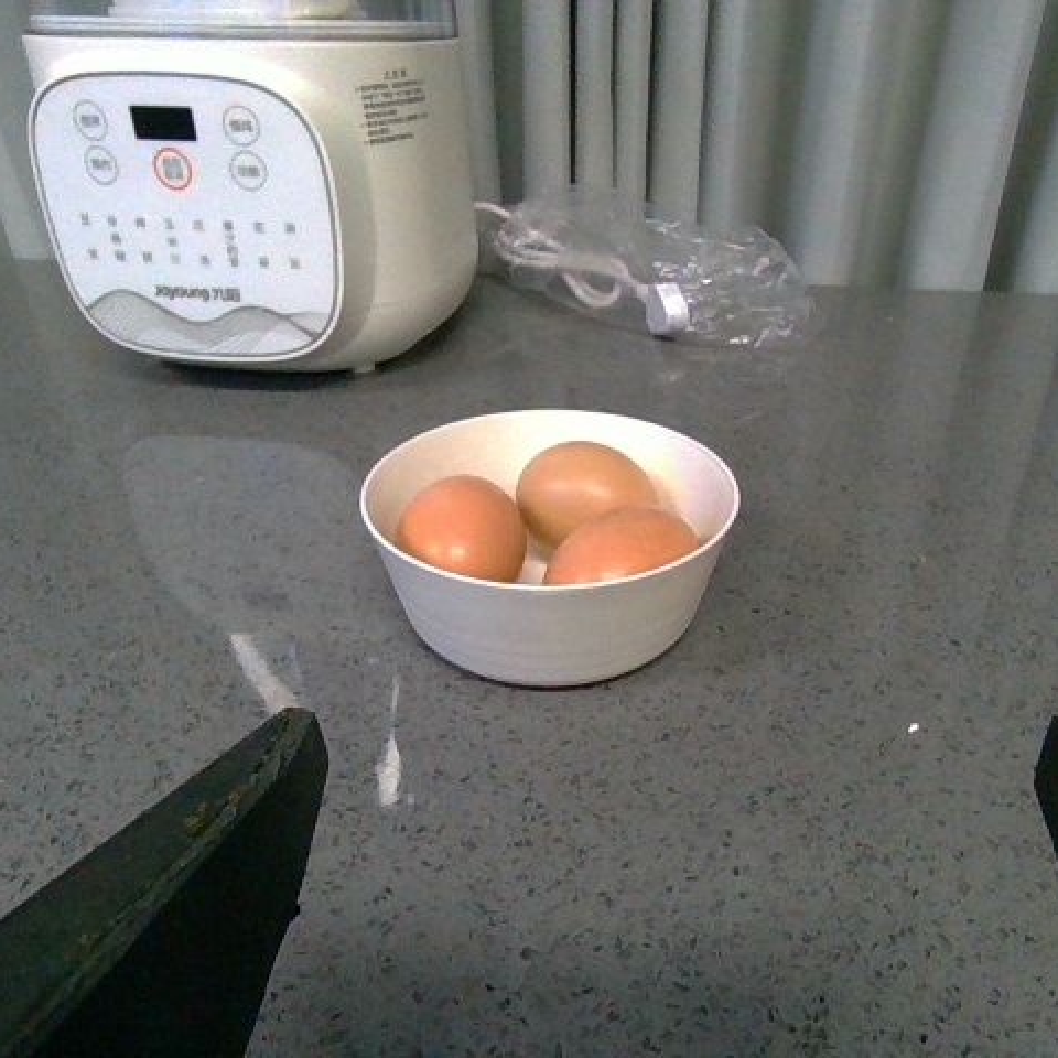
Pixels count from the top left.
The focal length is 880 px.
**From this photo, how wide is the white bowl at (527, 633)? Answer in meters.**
About 0.096m.

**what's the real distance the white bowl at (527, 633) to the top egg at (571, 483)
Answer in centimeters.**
roughly 6.9cm

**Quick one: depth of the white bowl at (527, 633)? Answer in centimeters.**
24.1cm.

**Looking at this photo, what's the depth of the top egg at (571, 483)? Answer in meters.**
Close to 0.293m.

